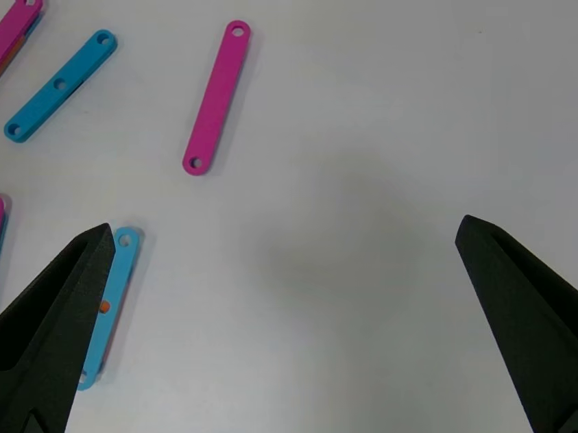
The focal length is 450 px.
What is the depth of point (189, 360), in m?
0.321
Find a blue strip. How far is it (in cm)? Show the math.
Pixel: (100, 46)
Edges: (10, 138), (112, 34)
Size in pixels = sqrt((112 - 10)**2 + (138 - 34)**2) = 146 px
Physical size ~ 11.6 cm
Distance from the camera = focal length * physical size / size in pixels = 450 * 11.6 / 146 = 35.8 cm
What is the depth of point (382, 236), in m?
0.331
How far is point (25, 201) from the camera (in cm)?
34.6
